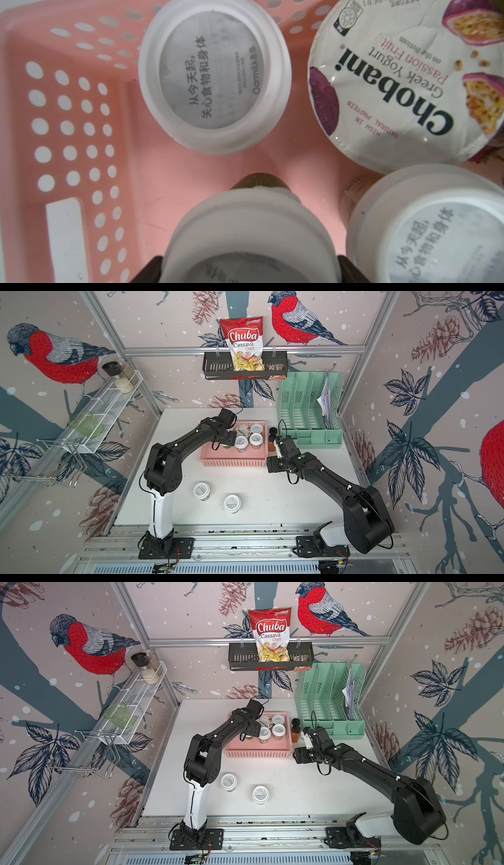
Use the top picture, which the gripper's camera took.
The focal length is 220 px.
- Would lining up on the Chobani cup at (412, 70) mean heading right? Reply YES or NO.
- YES
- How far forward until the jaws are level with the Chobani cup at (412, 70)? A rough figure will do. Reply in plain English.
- The axial distance from the jaws to the Chobani cup at (412, 70) is 2 in.
